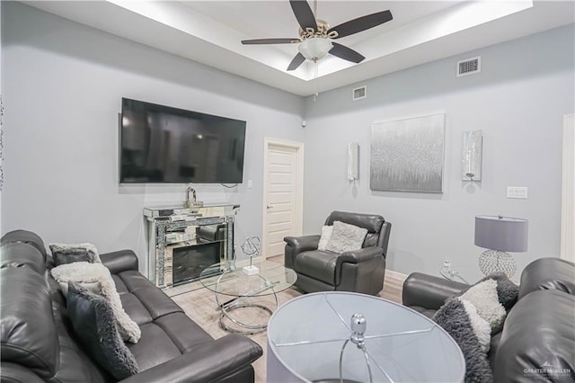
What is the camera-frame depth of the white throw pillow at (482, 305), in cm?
137.3
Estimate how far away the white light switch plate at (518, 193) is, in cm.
318.2
